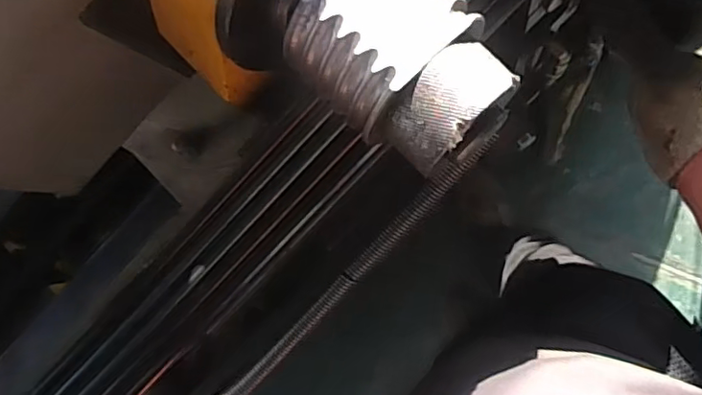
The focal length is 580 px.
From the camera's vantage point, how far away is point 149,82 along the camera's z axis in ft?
1.805

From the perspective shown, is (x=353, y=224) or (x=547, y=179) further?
(x=547, y=179)

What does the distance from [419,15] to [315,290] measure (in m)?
0.201

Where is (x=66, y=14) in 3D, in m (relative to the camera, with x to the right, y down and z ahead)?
(-0.205, -0.131, 0.439)

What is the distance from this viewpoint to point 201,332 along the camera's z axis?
390 millimetres

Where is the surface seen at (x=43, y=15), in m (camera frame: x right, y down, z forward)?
(-0.214, -0.126, 0.425)

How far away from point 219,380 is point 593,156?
3.857ft

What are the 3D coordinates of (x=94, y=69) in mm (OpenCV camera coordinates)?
(-210, -104, 494)

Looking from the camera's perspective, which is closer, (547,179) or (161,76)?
(161,76)

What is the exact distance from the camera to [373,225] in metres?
0.401

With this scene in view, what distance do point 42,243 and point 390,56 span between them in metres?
0.960

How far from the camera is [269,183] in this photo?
37.9cm

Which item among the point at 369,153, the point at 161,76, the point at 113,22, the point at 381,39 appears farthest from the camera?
the point at 161,76

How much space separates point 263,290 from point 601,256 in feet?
4.068

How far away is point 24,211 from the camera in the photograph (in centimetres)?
101.0

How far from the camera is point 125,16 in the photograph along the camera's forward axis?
0.479 meters

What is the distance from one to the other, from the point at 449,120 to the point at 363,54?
52mm

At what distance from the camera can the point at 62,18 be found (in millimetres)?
440

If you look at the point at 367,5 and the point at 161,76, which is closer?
the point at 367,5

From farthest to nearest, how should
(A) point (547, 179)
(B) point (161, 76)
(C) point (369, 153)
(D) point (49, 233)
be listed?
(A) point (547, 179)
(D) point (49, 233)
(B) point (161, 76)
(C) point (369, 153)

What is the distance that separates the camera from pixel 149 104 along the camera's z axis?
581mm

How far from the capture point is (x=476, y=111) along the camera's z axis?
0.276 meters

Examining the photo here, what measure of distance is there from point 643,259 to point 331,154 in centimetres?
124.2
